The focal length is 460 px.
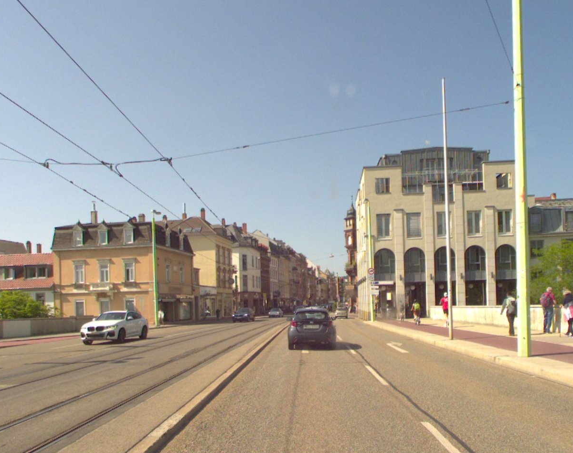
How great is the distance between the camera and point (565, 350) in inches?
465

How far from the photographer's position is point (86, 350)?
18983 millimetres

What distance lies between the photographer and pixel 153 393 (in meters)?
7.89

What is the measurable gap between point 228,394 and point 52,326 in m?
30.3

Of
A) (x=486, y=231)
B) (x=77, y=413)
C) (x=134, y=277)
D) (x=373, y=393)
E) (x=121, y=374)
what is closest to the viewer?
(x=77, y=413)

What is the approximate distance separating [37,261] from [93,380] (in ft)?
162

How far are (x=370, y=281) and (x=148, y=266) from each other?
22.7m

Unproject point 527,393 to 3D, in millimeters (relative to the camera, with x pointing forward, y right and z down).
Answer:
(7507, 4155, 2816)

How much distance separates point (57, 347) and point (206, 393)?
58.1 ft

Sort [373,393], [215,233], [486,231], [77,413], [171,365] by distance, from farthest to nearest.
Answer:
[215,233]
[486,231]
[171,365]
[373,393]
[77,413]

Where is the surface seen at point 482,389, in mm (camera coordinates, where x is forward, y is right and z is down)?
(7878, 3532, 2881)

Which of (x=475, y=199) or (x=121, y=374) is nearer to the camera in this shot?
(x=121, y=374)

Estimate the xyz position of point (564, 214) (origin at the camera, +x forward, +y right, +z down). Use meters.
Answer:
(43.79, 26.41, -1.00)

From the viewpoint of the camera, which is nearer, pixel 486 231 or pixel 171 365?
pixel 171 365

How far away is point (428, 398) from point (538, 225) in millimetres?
43208

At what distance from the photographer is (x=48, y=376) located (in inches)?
417

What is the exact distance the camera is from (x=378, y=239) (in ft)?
146

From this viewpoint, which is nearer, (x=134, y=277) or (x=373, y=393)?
(x=373, y=393)

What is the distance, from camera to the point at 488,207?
43821mm

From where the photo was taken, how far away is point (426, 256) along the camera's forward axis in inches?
1725

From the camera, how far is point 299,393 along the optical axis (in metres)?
7.82

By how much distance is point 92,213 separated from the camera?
56.7 m

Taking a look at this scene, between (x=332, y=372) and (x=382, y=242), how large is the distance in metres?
35.0
